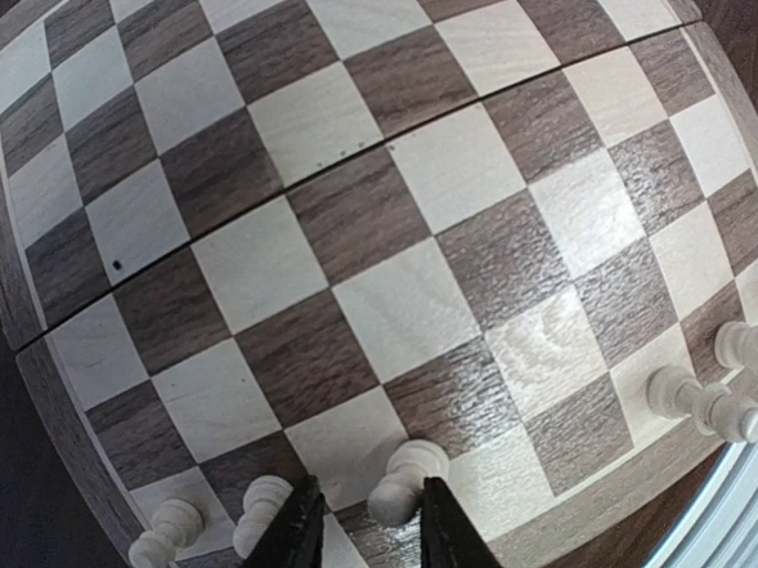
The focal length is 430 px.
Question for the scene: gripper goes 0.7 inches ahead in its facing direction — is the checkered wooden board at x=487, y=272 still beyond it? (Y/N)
Y
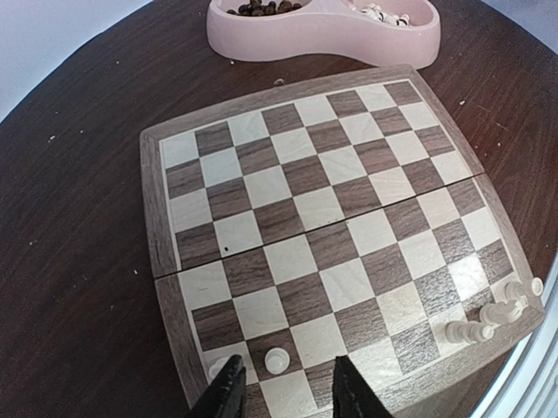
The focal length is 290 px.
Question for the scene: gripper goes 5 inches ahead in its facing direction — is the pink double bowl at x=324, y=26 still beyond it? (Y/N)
Y
